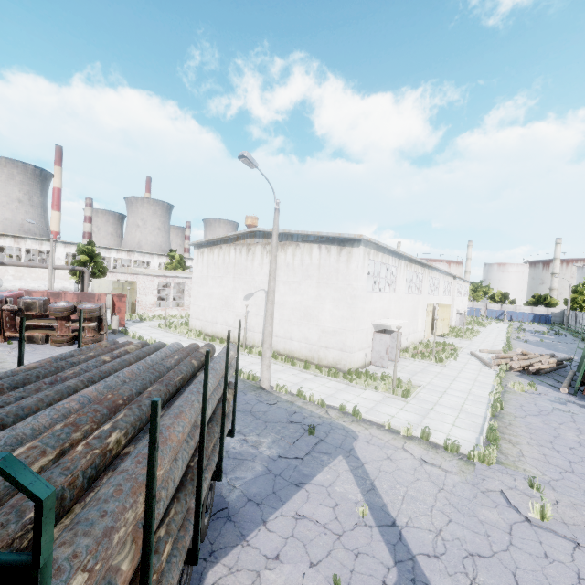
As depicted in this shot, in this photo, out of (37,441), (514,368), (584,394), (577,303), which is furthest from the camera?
(577,303)

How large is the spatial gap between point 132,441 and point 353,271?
15.4m

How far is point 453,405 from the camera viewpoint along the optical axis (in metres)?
13.6

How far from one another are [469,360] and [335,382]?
1405 centimetres

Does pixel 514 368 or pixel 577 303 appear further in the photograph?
pixel 577 303

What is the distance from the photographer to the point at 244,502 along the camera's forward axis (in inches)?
266

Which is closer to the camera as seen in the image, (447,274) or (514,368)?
(514,368)

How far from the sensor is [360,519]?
6395 millimetres

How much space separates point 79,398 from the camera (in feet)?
10.9

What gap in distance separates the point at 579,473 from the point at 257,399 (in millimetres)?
10934

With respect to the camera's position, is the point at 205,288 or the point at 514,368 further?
the point at 205,288

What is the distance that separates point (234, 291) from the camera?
23.5 meters

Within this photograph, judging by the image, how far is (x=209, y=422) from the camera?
15.7 ft

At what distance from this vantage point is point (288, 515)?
6.44m

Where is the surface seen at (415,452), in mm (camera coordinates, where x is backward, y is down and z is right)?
(-9297, 5099, 3908)

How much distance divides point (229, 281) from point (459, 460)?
19.0 metres

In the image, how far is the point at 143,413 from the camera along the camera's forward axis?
321 centimetres

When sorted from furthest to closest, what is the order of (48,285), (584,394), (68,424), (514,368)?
(48,285)
(514,368)
(584,394)
(68,424)

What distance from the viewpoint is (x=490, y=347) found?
30.1 metres

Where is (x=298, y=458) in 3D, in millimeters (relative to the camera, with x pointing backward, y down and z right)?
(-8578, 4865, 174)

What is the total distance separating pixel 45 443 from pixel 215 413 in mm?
3010

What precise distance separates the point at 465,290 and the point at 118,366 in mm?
61636

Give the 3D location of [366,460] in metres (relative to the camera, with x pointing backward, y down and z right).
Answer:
(-8.74, 5.01, 2.20)
